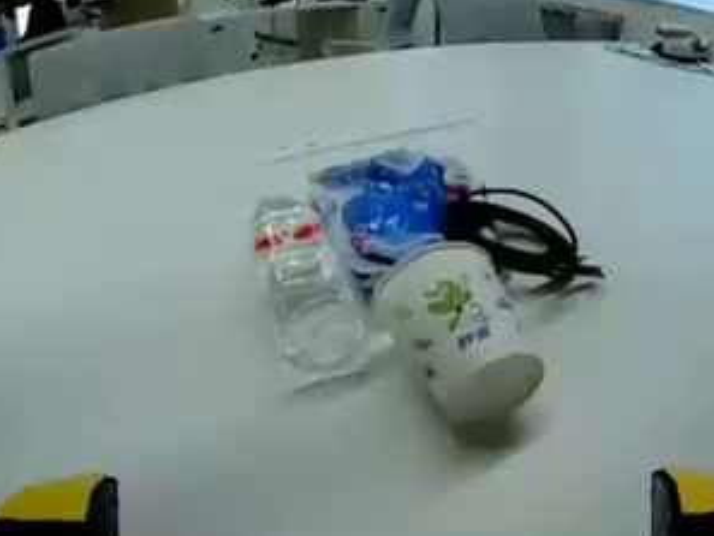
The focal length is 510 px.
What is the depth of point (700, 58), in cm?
141.5
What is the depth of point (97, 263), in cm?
39.2
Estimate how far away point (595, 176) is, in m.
0.53
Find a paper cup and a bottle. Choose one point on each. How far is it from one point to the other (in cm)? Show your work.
Paper cup: pixel (448, 311), depth ≈ 24.4 cm
Bottle: pixel (318, 316), depth ≈ 32.6 cm
Difference in the image plane ≈ 7.5 cm
Depth difference = 32.6 - 24.4 = 8.2 cm
Distance = √(difference in the image plane² + depth difference²) = √(7.5² + 8.2²) = 11.1 cm
